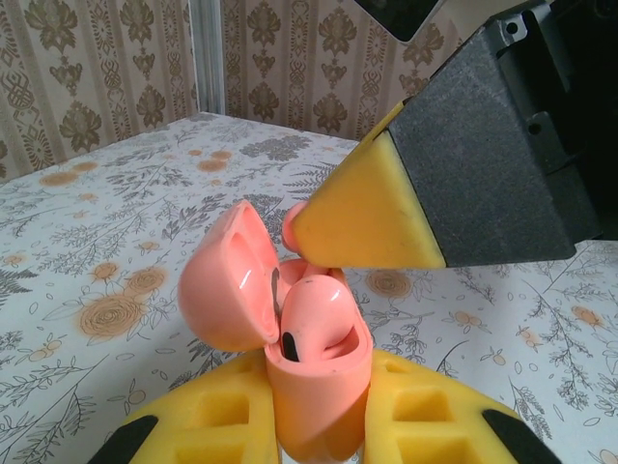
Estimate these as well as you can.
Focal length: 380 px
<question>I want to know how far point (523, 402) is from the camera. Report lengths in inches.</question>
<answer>9.2in</answer>
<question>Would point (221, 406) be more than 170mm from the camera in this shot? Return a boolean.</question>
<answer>False</answer>
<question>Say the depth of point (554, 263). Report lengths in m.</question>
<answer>0.369m</answer>
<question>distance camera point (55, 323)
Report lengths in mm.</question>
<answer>263mm</answer>
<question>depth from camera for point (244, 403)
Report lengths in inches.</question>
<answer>2.7in</answer>
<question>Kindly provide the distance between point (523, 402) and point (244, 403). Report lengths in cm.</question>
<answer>23.4cm</answer>
